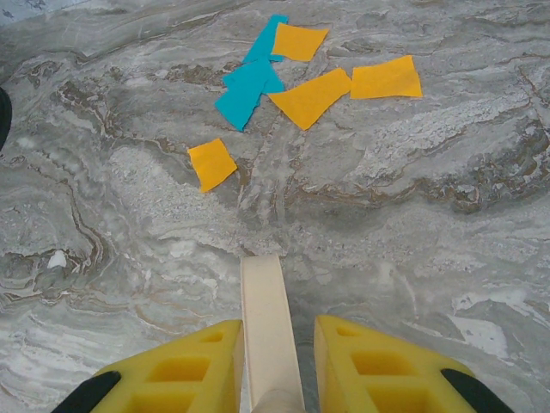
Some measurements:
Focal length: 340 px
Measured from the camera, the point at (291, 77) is 34.4 cm away.
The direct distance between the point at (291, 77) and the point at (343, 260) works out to 19.7 cm.
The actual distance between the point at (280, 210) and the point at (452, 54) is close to 21.6 cm.
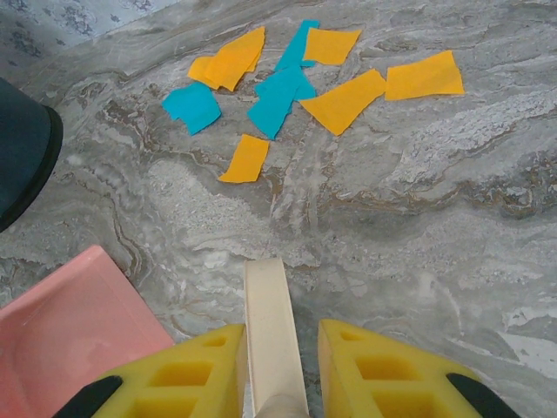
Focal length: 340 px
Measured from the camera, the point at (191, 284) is 29.8 cm away.
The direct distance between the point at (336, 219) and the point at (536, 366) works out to 15.3 cm.
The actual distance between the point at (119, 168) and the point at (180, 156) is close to 8.6 cm.
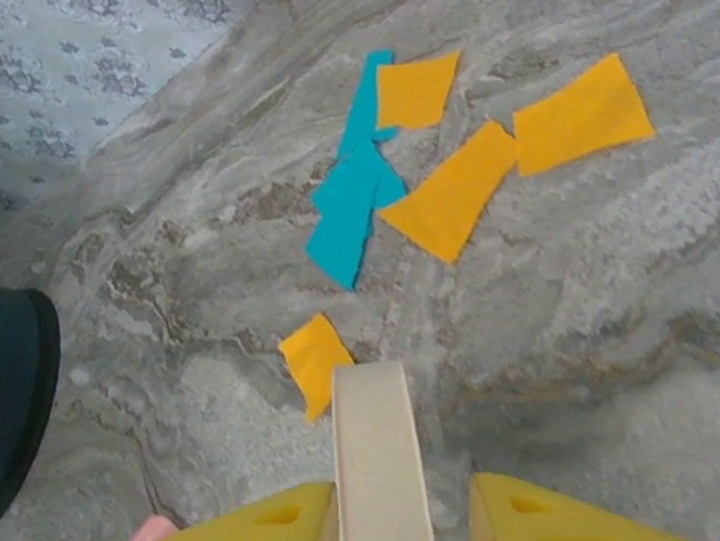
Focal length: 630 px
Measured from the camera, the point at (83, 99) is 59.1 cm away.
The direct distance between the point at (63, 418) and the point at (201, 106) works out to 27.4 cm.
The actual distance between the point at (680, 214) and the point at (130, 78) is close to 49.7 cm.
